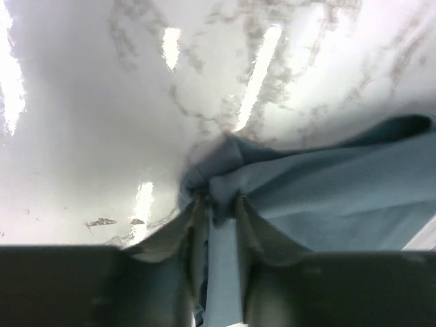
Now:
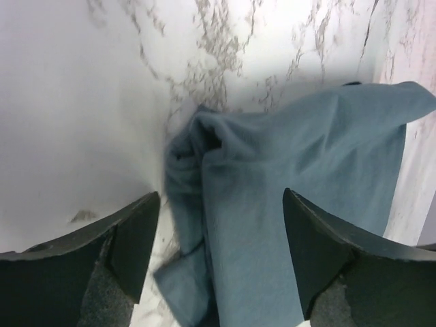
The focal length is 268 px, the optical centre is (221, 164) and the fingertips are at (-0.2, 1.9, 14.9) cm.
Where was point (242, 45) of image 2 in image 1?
[294, 78]
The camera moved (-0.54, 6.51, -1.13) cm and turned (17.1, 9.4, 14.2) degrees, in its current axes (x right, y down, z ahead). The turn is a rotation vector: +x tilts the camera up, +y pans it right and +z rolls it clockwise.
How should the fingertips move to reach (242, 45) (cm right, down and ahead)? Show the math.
In image 1: (294, 78)
Lens distortion: small
Corrected for the turn = (294, 78) rotated by (-17.1, -9.4, -14.2) degrees = (234, 153)
Parallax in y = 153 - 45 = 108 px
Pixels from centre = 153 - 164 = -11 px
Depth = (focal length * move down - pixels from centre * move ahead) / parallax = (268 * 6.51 - (-11) * (-1.13)) / 108 = (1744.68 - 12.43) / 108 = 1732.25 / 108 = 16.0 cm
Right of the camera = (x - centre x) * depth / focal length = (242 - 221) * 16.0 / 268 = 1.3 cm
Down from the camera = (y - centre y) * depth / focal length = (45 - 164) * 16.0 / 268 = -7.1 cm
From the fingertips = (right, down, depth) - fingertips = (1.3, -7.1, 16.0) - (-0.2, 1.9, 14.9) = (1.5, -9.0, 1.1) cm
Between the fingers? no
